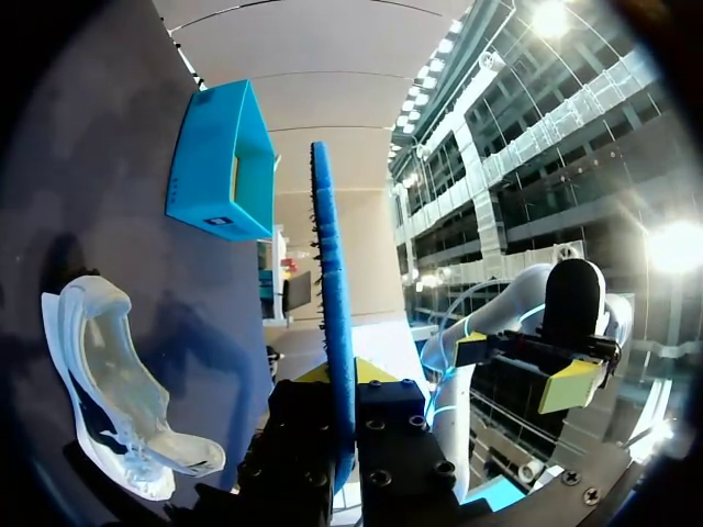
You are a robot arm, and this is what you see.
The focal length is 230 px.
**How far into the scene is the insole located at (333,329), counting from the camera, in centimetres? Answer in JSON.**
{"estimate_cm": 7.2}

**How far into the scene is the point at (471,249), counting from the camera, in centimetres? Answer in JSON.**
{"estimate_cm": 532.6}

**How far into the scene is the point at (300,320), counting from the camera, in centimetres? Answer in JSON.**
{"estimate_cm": 224.2}

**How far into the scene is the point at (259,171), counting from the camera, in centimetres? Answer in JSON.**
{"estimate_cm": 68.8}

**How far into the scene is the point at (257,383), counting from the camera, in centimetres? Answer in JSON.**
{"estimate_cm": 76.1}

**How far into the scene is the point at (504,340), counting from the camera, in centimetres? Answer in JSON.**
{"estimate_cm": 18.1}

